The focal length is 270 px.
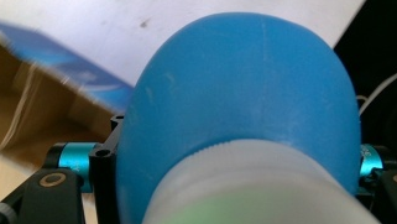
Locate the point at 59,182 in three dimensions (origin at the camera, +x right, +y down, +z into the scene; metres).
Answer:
(-0.043, 0.022, 0.081)

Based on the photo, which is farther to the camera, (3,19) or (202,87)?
(3,19)

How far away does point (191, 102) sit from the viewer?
0.084 m

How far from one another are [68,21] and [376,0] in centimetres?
50.2

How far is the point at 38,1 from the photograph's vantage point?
0.383 meters

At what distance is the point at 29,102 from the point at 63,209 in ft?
0.754

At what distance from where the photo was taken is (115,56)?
400 mm

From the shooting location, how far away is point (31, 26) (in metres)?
0.388

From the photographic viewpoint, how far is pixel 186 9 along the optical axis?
39.3 centimetres

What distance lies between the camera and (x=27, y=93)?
9.65 inches

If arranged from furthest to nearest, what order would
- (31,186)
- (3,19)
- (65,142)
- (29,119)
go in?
(3,19) > (65,142) > (29,119) > (31,186)

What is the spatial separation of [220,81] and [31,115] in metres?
0.266

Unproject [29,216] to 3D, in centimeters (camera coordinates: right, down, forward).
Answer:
(-4.4, 2.7, 6.7)

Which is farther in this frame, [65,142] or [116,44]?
[116,44]

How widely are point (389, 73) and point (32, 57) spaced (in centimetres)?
55.7

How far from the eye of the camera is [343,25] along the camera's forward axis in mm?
407

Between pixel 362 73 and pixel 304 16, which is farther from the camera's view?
pixel 362 73

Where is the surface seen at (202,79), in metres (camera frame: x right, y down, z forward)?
(0.001, -0.010, 0.086)

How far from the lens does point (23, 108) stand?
0.251 m

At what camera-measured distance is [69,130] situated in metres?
0.372

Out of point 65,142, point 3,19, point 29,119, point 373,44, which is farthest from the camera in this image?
point 373,44

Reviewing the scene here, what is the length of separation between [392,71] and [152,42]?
1.399 feet

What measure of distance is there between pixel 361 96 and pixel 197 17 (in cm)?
35.3
